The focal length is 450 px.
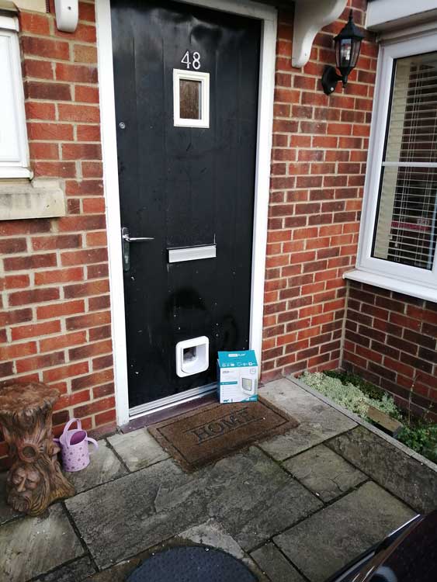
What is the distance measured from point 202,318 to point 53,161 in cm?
146

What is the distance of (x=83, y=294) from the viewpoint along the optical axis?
8.56 feet

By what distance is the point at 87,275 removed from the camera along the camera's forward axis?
8.52 feet

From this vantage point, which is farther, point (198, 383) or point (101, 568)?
point (198, 383)

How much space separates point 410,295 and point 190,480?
81.8 inches

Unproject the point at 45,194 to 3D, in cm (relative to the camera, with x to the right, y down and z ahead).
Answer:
(-89, -50, 231)

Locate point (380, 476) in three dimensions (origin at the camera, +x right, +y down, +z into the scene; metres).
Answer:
(0.94, 1.08, 2.61)

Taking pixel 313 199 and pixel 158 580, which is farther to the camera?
pixel 313 199

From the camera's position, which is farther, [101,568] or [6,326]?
[6,326]

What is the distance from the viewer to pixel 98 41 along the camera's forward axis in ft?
7.76

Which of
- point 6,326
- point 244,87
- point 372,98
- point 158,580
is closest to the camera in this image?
point 158,580

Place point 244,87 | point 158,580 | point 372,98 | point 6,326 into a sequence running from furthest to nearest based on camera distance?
point 372,98 > point 244,87 > point 6,326 > point 158,580

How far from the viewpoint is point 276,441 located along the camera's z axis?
2871 mm

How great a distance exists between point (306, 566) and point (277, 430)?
1.01 m

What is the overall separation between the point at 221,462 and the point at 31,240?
65.4 inches

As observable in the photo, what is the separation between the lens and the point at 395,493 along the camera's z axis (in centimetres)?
249

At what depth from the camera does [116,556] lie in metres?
2.05

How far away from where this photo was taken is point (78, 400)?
274 cm

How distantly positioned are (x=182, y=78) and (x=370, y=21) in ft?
5.10

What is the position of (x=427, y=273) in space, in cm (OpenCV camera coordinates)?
(157, -13, 337)

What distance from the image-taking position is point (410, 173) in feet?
11.4

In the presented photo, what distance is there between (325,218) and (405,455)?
5.93 ft

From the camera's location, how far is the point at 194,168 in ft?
9.58
